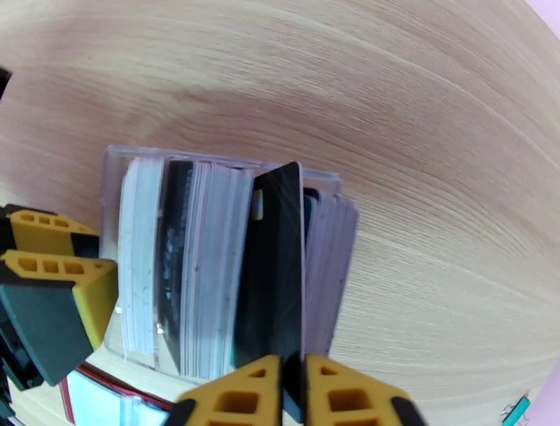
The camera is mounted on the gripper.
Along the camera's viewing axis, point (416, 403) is 8.0 inches out.
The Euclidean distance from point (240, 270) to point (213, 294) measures 0.5 inches.
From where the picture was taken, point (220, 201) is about 3.8 inches away.
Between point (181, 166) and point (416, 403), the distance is 10.2 inches.
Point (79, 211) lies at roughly 5.9 inches from the camera.
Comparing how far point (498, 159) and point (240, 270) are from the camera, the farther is point (498, 159).
